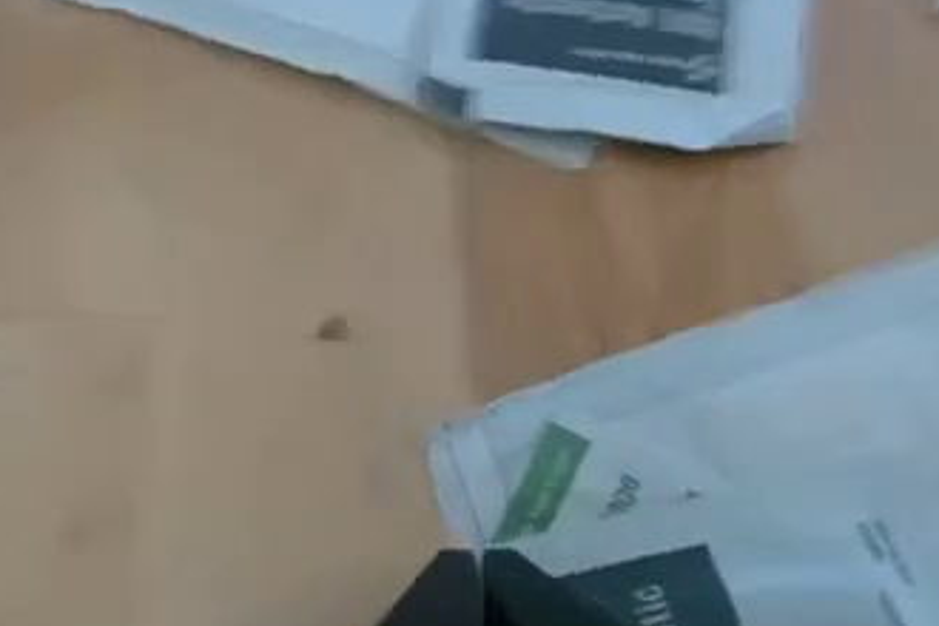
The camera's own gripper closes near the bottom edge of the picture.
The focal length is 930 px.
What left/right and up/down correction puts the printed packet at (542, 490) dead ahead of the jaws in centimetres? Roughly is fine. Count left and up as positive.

[-1, 1]

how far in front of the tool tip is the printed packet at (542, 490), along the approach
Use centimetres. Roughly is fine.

1

